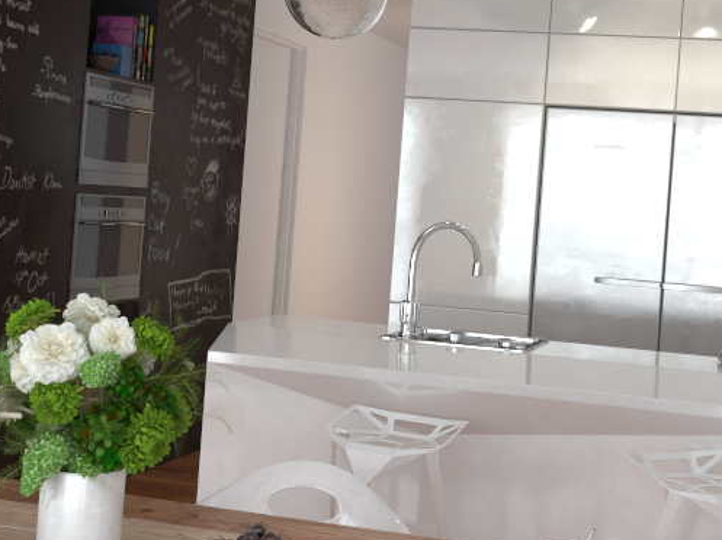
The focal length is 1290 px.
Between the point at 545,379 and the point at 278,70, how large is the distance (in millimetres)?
4254

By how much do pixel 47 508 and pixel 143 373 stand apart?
257mm

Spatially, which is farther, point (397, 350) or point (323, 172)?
point (323, 172)

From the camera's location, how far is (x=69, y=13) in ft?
17.2

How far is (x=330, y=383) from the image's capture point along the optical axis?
383cm

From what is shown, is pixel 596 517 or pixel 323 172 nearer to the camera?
pixel 596 517

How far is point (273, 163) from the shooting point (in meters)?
7.63

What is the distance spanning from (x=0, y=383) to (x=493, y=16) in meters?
3.89

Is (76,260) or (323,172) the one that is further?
(323,172)

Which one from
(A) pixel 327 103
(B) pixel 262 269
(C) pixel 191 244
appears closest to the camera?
(C) pixel 191 244

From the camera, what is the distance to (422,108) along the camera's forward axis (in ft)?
18.6

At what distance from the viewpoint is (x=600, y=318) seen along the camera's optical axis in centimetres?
547

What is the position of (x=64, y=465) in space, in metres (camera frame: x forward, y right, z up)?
(2.09, -0.46, -0.30)

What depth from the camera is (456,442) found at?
3802 millimetres

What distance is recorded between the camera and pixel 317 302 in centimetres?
828

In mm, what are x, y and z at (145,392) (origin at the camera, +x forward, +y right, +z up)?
(2137, -346, -197)

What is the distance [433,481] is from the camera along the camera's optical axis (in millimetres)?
3478

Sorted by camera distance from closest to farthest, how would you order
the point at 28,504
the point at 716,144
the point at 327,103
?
the point at 28,504, the point at 716,144, the point at 327,103

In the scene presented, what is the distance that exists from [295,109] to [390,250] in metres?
2.18

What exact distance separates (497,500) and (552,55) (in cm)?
239

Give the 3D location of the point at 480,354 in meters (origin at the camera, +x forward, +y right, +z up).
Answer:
(4.06, 0.38, -0.27)

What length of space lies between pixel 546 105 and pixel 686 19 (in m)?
0.70

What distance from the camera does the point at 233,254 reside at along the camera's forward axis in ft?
22.9
